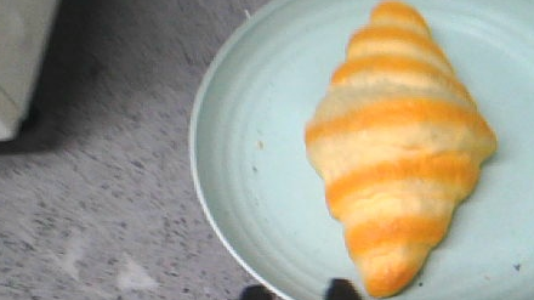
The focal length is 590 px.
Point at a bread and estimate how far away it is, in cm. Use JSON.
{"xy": [399, 140], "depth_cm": 24.5}
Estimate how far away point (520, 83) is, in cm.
30.0
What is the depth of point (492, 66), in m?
0.31
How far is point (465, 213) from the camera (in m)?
0.27
